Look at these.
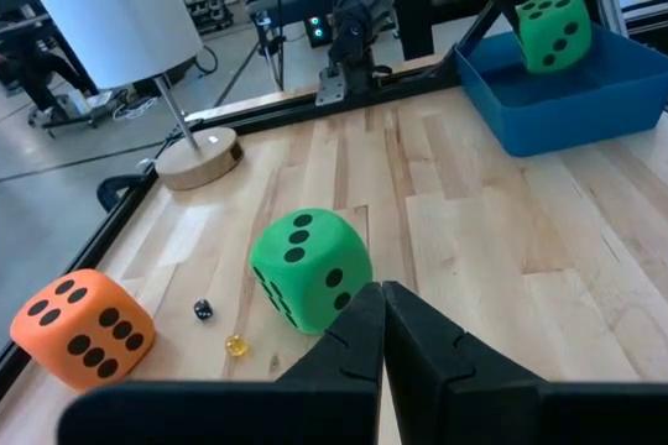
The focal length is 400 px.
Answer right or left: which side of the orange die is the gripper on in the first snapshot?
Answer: right
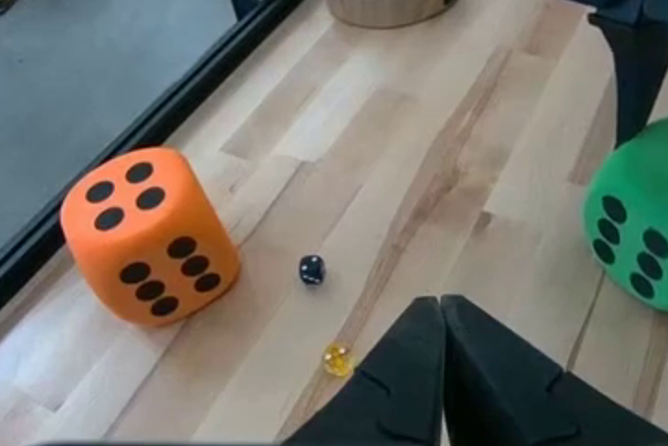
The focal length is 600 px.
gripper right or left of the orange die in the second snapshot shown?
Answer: right
